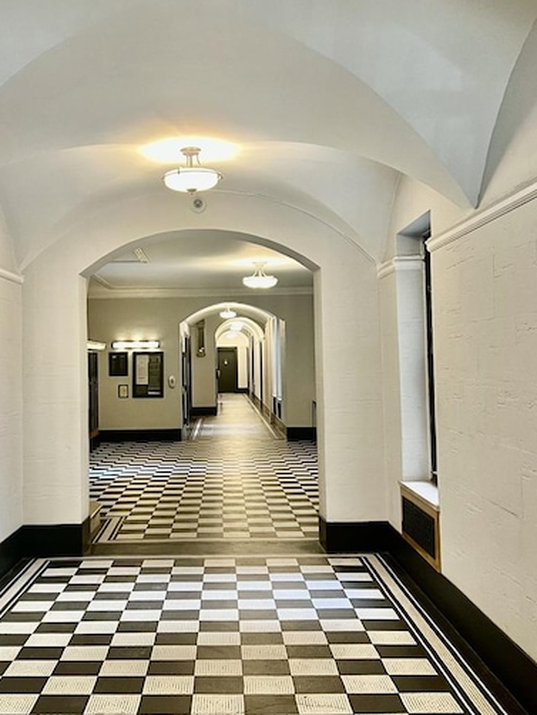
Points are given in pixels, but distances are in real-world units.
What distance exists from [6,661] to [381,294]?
4.51 m

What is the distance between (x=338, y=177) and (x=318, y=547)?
139 inches

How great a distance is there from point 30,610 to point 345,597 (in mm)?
2367

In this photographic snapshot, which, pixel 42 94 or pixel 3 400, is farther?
pixel 3 400

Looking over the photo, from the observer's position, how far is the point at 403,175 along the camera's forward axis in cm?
630

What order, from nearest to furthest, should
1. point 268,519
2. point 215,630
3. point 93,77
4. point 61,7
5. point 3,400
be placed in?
point 61,7
point 93,77
point 215,630
point 3,400
point 268,519

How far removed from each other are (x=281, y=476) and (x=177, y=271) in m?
4.69

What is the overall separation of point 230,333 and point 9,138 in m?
36.9

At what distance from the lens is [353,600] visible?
5.84 metres

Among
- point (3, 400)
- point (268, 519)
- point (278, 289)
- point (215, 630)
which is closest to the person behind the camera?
point (215, 630)

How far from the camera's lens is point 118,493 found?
1056 centimetres

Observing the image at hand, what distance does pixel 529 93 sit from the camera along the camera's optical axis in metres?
3.68

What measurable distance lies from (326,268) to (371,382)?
1163 millimetres

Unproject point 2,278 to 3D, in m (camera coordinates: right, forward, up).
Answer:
(-2.34, 6.41, 0.69)

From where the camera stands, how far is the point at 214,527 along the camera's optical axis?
8.37 m

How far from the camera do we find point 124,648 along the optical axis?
477 cm

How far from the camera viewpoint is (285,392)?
1659 centimetres

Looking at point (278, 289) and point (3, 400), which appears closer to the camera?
point (3, 400)

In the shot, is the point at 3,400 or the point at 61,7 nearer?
the point at 61,7

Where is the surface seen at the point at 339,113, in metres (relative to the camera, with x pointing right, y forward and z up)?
(0.41, 4.37, 1.42)

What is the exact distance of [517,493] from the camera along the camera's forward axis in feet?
13.0

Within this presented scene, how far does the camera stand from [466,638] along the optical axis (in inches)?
190

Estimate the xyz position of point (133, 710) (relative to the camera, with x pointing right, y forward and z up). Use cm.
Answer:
(-70, 389, -180)
